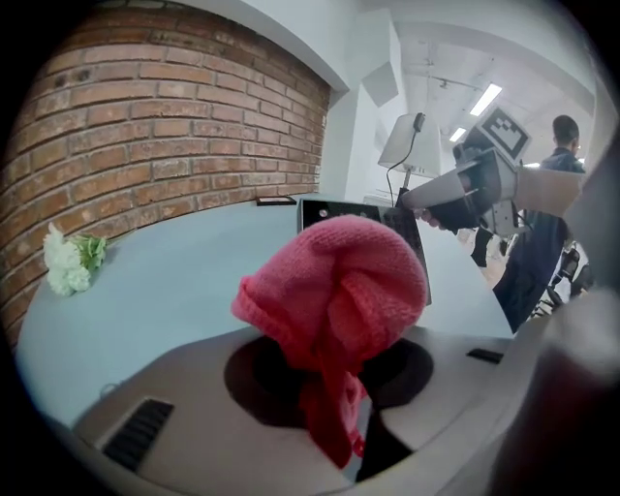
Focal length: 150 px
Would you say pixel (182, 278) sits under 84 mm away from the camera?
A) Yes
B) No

B)

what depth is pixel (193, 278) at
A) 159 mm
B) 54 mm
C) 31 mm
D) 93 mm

A)

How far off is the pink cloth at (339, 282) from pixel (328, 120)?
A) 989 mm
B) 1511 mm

A)

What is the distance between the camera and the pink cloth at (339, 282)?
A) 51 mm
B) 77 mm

B)

